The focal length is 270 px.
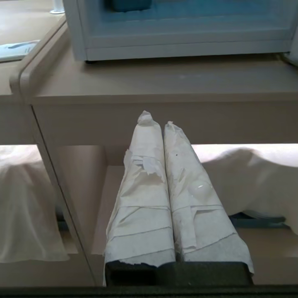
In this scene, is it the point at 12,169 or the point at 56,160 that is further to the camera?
the point at 12,169

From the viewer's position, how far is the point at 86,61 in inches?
18.55

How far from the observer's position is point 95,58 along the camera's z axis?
17.59 inches

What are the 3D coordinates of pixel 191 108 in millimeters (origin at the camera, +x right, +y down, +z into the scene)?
(64, -62, 411)

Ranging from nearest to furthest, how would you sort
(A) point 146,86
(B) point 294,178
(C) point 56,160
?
(A) point 146,86 → (C) point 56,160 → (B) point 294,178

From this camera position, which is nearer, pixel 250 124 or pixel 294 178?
pixel 250 124

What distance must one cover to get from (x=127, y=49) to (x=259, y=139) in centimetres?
26.5

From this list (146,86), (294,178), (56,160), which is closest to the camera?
(146,86)

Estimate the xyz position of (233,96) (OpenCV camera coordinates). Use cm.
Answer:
(12.2, -7.7, 39.3)

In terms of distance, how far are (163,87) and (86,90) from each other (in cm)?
11.6

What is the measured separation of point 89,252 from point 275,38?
0.662 metres

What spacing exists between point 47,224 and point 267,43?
67.1 cm

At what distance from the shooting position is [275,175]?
0.641m

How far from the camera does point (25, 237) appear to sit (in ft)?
2.378

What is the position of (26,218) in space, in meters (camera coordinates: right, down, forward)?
(-0.329, 0.186, 0.710)

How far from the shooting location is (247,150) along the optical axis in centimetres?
65.3

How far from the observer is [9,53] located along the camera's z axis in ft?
1.664

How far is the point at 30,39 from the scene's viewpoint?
581 mm

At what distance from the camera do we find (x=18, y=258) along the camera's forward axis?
736 millimetres

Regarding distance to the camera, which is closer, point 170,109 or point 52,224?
point 170,109

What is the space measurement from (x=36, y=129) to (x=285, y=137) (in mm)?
417

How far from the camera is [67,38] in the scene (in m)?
0.553

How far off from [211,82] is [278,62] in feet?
0.442
